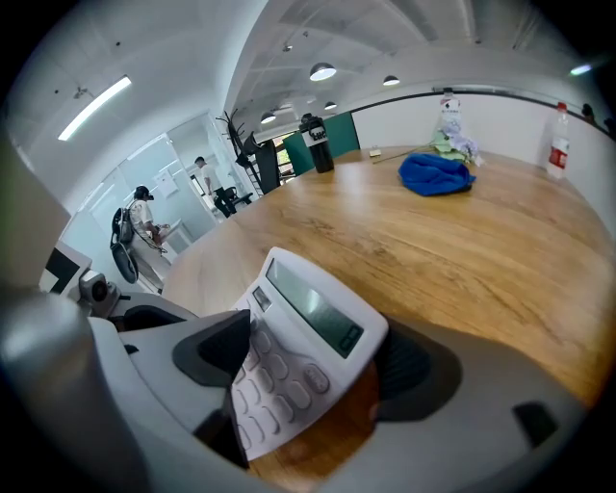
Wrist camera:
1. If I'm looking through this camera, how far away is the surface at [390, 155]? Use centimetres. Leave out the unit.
43.7
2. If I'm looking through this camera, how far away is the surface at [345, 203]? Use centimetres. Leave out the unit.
25.9
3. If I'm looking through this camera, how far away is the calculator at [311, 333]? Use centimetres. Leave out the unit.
7.9
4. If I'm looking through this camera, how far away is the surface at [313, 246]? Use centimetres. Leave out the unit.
19.5
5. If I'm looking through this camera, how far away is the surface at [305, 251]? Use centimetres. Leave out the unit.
19.2
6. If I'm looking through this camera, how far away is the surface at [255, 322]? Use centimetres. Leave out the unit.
11.5
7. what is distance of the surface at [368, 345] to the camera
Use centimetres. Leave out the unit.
7.0
